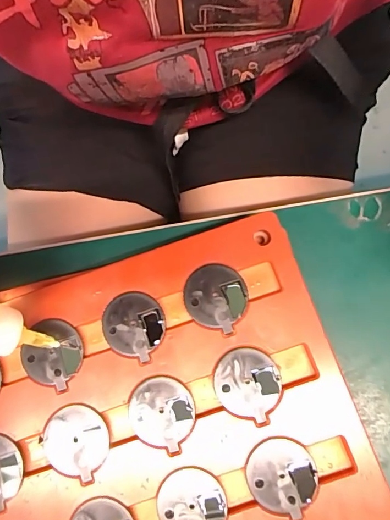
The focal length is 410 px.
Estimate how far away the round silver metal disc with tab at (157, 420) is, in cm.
17.6
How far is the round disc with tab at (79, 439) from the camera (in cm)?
17.7
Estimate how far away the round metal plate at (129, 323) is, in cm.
18.4
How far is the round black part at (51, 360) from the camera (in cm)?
18.4
